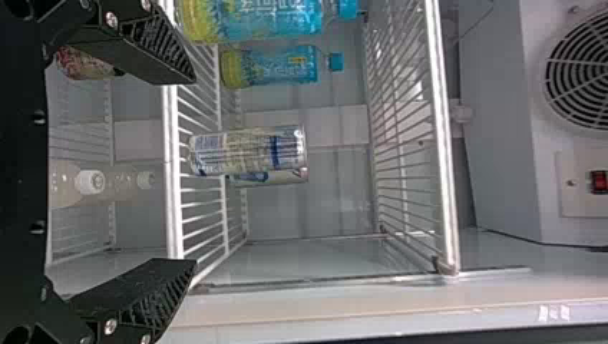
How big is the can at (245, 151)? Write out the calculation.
Physical size ~ 13.2 cm
Opposite edges: (189, 156), (305, 146)
Apparent size = sqrt((305 - 189)**2 + (156 - 146)**2) = 116 px
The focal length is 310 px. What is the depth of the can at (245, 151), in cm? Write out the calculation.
Depth = focal length * physical size / apparent size = 310 * 13.2 / 116 = 35.3 cm
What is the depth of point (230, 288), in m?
0.349
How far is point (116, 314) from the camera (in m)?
0.107
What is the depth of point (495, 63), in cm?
53.7
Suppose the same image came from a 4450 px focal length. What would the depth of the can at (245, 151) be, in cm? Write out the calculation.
Depth = focal length * physical size / apparent size = 4450 * 13.2 / 116 = 506.4 cm
